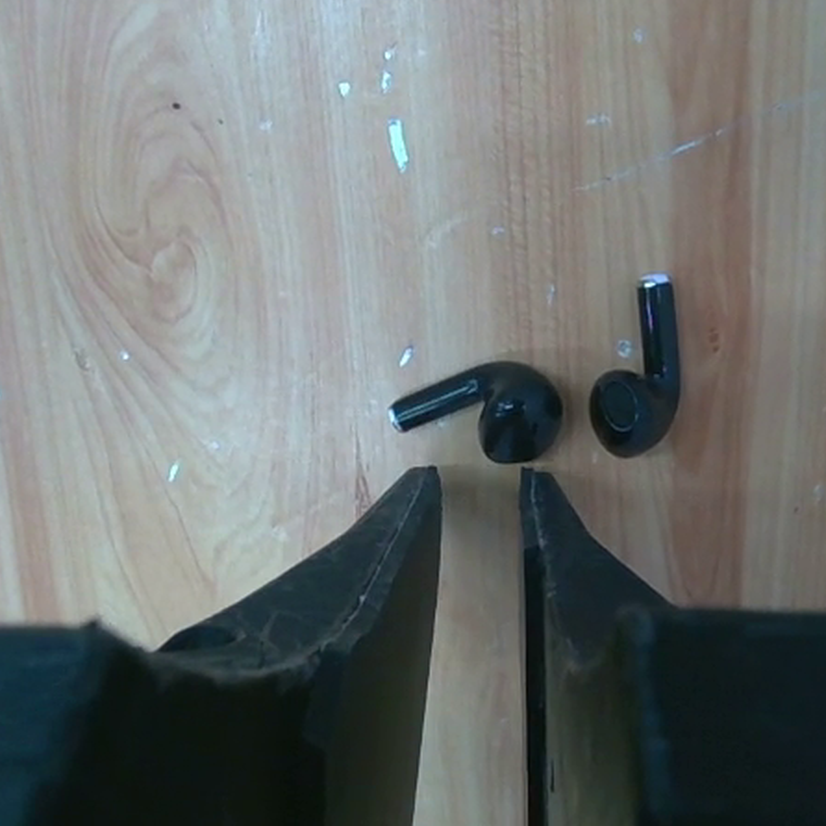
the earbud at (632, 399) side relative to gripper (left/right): right
